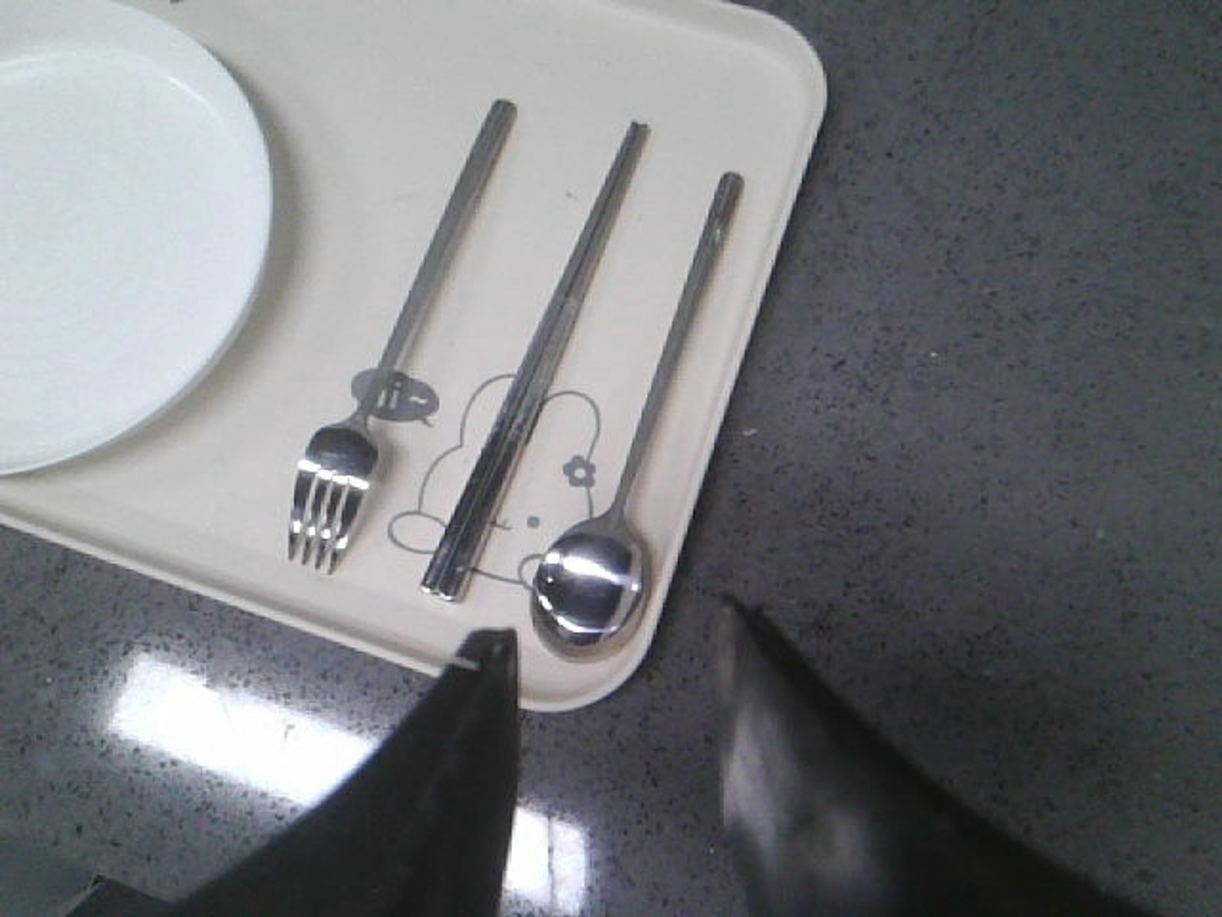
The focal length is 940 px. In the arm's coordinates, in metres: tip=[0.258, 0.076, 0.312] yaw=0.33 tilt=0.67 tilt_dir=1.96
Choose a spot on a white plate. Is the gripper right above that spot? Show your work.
White plate: at (134, 153)
Where the gripper would land: (657, 724)
Offset right in the image ≈ -0.189 m
Offset up in the image ≈ 0.208 m
Image right, in the arm's axes = (cos(yaw), sin(yaw)) = (cos(0.33), sin(0.33)) = (0.946, 0.324)
Image up, in the arm's axes = (-sin(yaw), cos(yaw)) = (-0.324, 0.946)
Move = offset right * image right + offset up * image up = -0.189 * (0.946, 0.324) + 0.208 * (-0.324, 0.946) = (-0.246, 0.136) m
Target = tip + move = (0.258, 0.076) + (-0.246, 0.136) = (0.012, 0.212) m
Distance to move = sqrt((-0.246)^2 + 0.136^2) = 0.281 m
Lined up (within 0.02 m)? 0.281 >= 0.02, so no
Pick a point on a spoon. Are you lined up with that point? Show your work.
Spoon: at (592, 577)
Where the gripper would land: (657, 724)
Offset right in the image ≈ -0.018 m
Offset up in the image ≈ 0.045 m
Image right, in the arm's axes = (cos(yaw), sin(yaw)) = (cos(0.33), sin(0.33)) = (0.946, 0.324)
Image up, in the arm's axes = (-sin(yaw), cos(yaw)) = (-0.324, 0.946)
Move = offset right * image right + offset up * image up = -0.018 * (0.946, 0.324) + 0.045 * (-0.324, 0.946) = (-0.032, 0.037) m
Target = tip + move = (0.258, 0.076) + (-0.032, 0.037) = (0.226, 0.113) m
Distance to move = sqrt((-0.032)^2 + 0.037^2) = 0.049 m
Lined up (within 0.02 m)? 0.049 >= 0.02, so no
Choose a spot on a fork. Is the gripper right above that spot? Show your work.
Fork: at (337, 467)
Where the gripper would land: (657, 724)
Offset right in the image ≈ -0.103 m
Offset up in the image ≈ 0.083 m
Image right, in the arm's axes = (cos(yaw), sin(yaw)) = (cos(0.33), sin(0.33)) = (0.946, 0.324)
Image up, in the arm's axes = (-sin(yaw), cos(yaw)) = (-0.324, 0.946)
Move = offset right * image right + offset up * image up = -0.103 * (0.946, 0.324) + 0.083 * (-0.324, 0.946) = (-0.124, 0.045) m
Target = tip + move = (0.258, 0.076) + (-0.124, 0.045) = (0.134, 0.121) m
Distance to move = sqrt((-0.124)^2 + 0.045^2) = 0.132 m
Lined up (within 0.02 m)? 0.132 >= 0.02, so no
